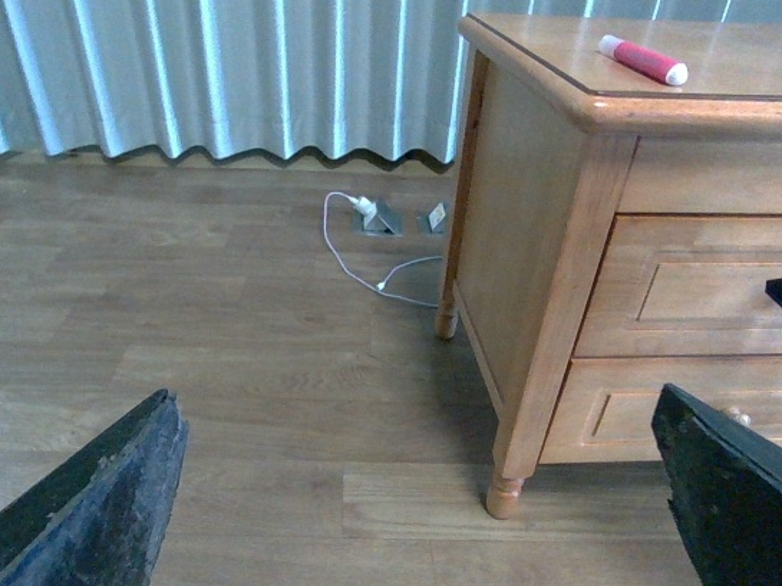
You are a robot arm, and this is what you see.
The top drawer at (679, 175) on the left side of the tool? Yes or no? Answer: no
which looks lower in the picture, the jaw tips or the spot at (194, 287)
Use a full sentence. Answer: The jaw tips are lower in the picture.
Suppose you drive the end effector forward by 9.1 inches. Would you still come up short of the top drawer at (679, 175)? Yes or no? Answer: yes
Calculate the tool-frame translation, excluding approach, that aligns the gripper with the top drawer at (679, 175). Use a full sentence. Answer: The alignment correction needed for the top drawer at (679, 175) in gripper coordinates is 9.3 inches to the right and 2.6 inches down.
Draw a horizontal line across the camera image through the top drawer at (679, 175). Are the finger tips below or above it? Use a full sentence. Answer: The finger tips appear below the top drawer at (679, 175) in the camera image.
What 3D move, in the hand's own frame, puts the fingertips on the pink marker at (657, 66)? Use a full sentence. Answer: The three-part move needed to put the fingertips on the pink marker at (657, 66) is 8.5 inches to the right, 0.3 inches up and 14.6 inches forward.
